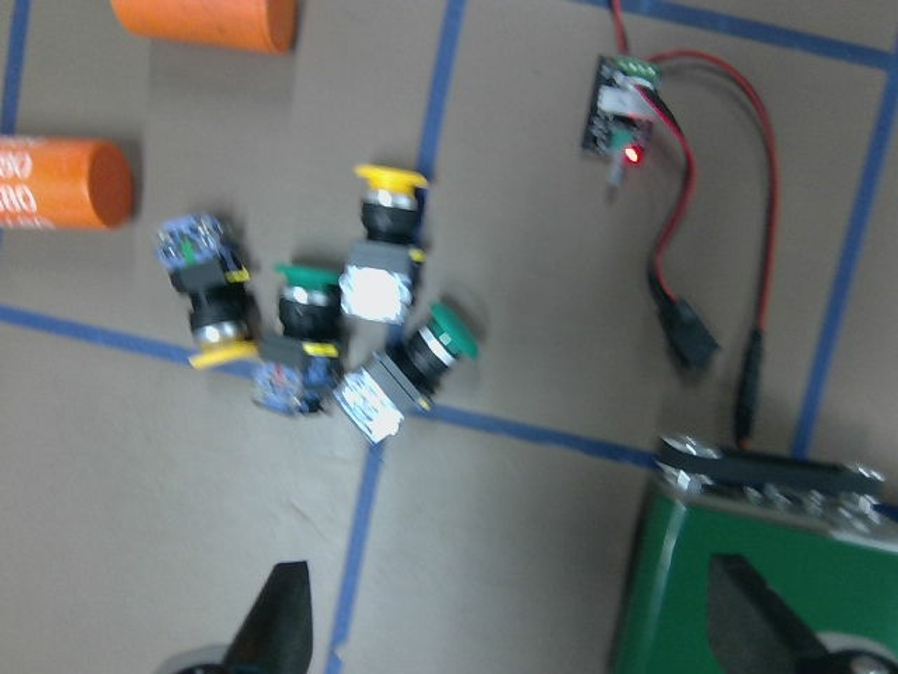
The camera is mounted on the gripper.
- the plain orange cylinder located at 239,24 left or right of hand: Left
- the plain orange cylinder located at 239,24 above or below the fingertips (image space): Above
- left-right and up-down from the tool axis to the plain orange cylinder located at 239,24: Left by 121 millimetres, then up by 195 millimetres
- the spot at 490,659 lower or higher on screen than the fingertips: Lower
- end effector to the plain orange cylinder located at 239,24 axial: 187 millimetres
